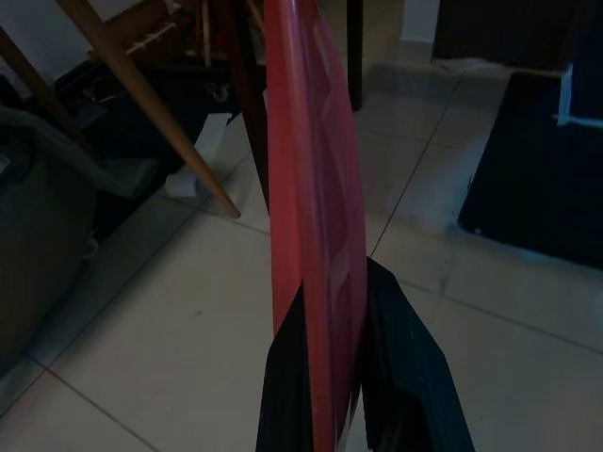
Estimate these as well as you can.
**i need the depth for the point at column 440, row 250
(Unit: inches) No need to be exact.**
36 in

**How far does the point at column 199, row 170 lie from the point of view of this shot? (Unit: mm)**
930 mm

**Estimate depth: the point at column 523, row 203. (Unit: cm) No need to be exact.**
96 cm

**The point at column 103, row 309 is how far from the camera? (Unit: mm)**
940 mm

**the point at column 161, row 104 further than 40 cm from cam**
yes

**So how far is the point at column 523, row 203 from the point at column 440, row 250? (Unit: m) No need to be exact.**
0.26 m

